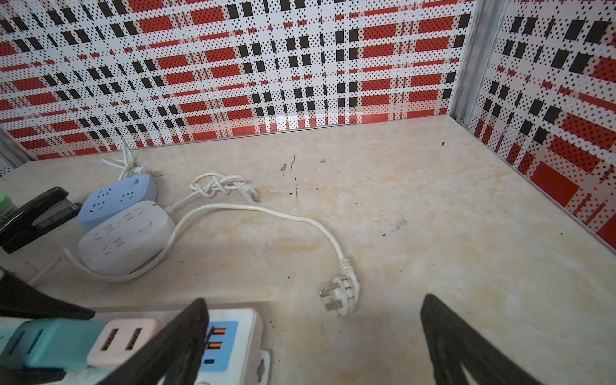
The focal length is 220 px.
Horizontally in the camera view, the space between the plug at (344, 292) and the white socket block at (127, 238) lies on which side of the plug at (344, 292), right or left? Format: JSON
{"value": "left"}
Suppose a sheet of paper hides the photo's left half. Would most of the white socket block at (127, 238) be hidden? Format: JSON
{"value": "yes"}
